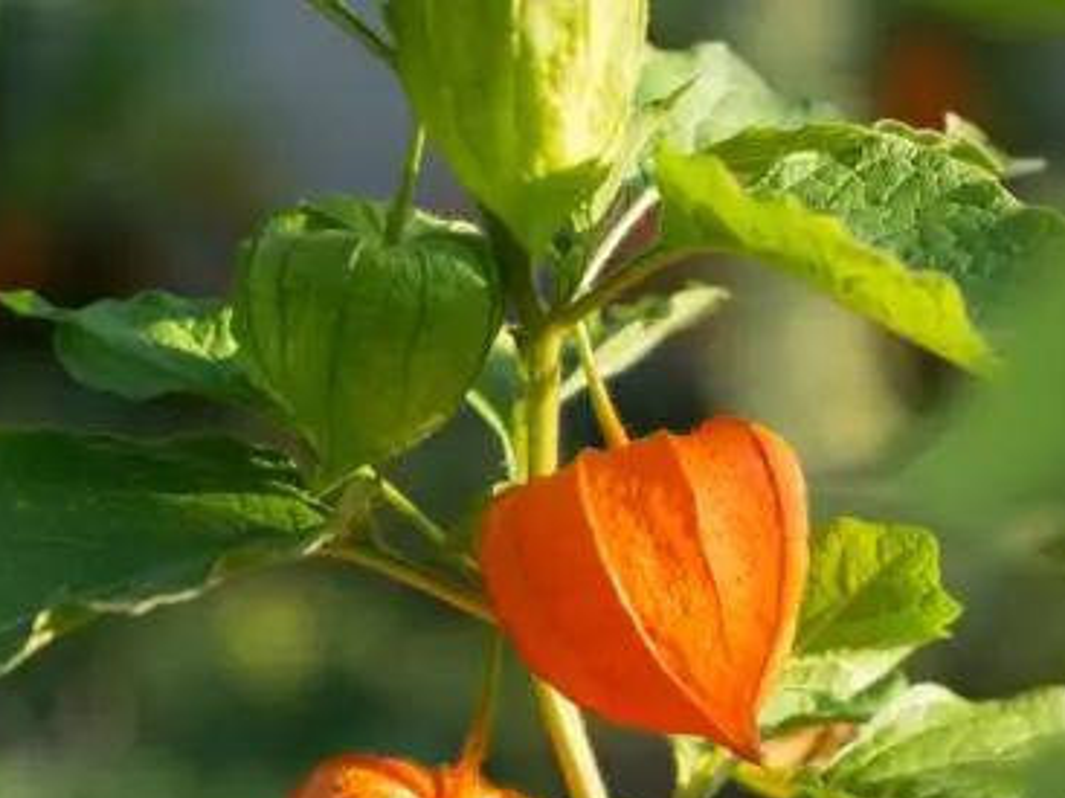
distance from camera to the unripe green husk at (364, 326): 764 mm
the sunlit green leaf at (863, 224) → the unripe green husk at (364, 326) length: 72 mm
the orange physalis husk at (657, 578) measured width: 46 mm
the unripe green husk at (364, 326) - width: 38 mm
camera range to the sunlit green leaf at (863, 224): 763 mm
